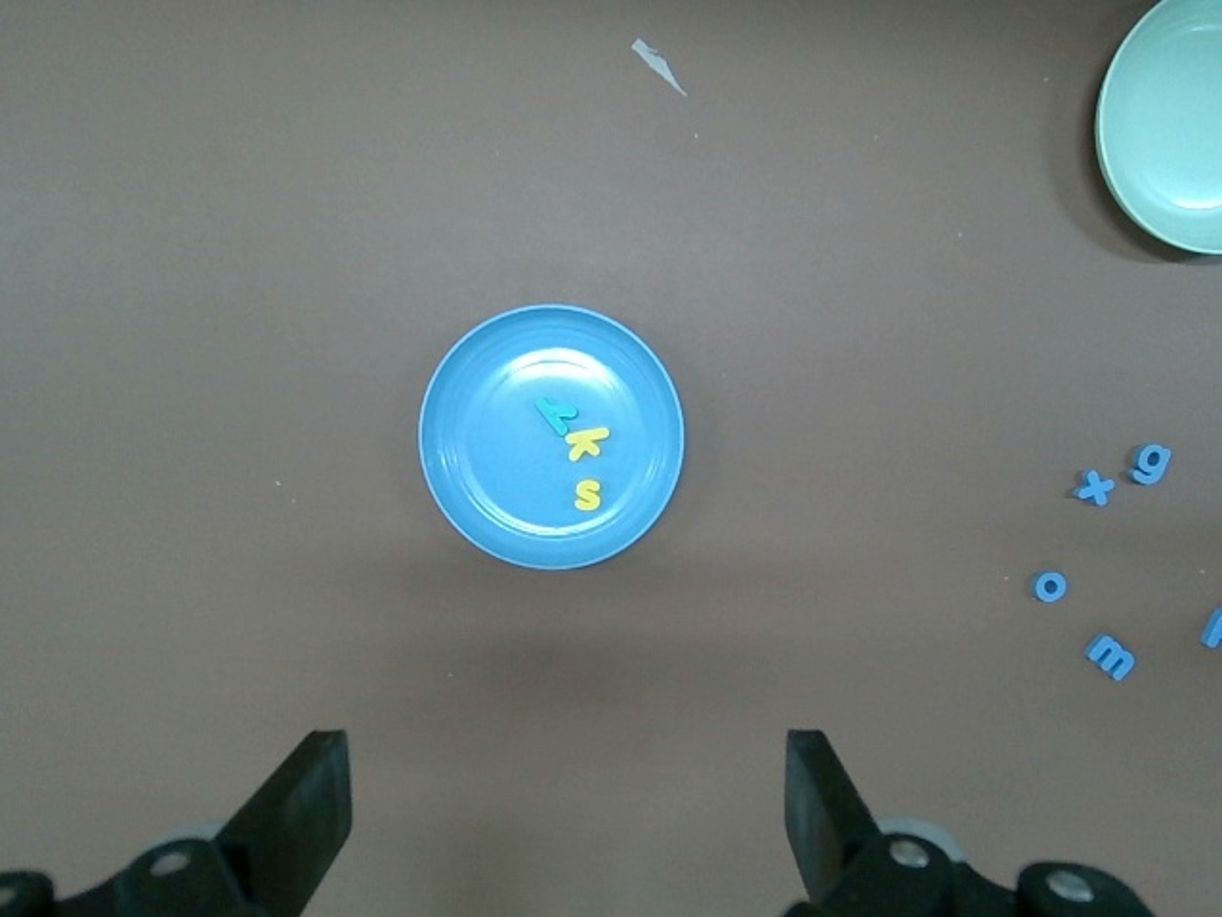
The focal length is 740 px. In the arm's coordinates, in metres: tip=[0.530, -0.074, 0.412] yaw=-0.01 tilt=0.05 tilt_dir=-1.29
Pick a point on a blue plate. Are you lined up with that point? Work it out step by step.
Blue plate: pixel (548, 415)
Where the gripper would land: (596, 475)
Error right in the image ~ -0.035 m
Error up in the image ~ 0.047 m
Image right, in the arm's axes = (cos(yaw), sin(yaw)) = (cos(-0.01), sin(-0.01)) = (1.000, -0.010)
Image up, in the arm's axes = (-sin(yaw), cos(yaw)) = (0.010, 1.000)
Move = error right * image right + error up * image up = -0.035 * (1.000, -0.010) + 0.047 * (0.010, 1.000) = (-0.035, 0.047) m
New position = tip + move = (0.530, -0.074) + (-0.035, 0.047) = (0.495, -0.027) m
Length of the move = sqrt((-0.035)**2 + 0.047**2) = 0.059 m
Lined up (within 0.02 m)? 0.059 >= 0.02, so no
